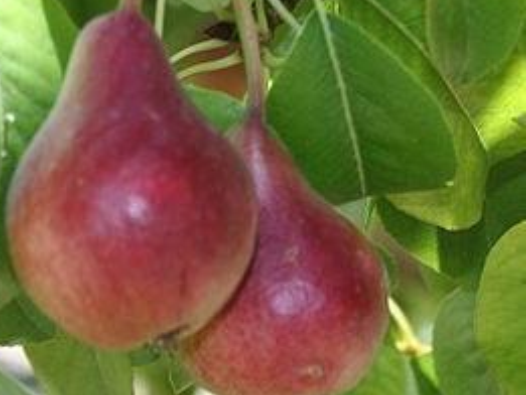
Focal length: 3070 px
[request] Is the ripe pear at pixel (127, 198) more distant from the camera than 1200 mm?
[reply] No.
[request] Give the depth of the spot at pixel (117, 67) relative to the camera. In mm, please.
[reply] Roughly 729 mm.
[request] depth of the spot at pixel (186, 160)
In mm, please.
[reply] Roughly 713 mm.
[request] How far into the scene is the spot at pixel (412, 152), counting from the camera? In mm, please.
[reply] Roughly 802 mm.
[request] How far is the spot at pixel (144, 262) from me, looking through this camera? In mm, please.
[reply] Roughly 702 mm.
